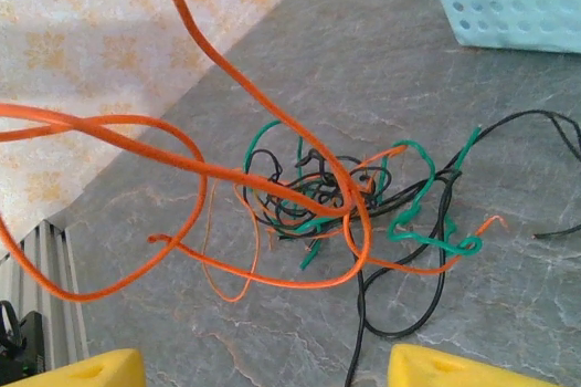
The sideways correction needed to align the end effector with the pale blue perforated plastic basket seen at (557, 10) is 169 mm right.
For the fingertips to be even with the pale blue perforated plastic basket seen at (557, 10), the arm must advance 201 mm.
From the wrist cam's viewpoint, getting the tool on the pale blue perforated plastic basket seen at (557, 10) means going up.
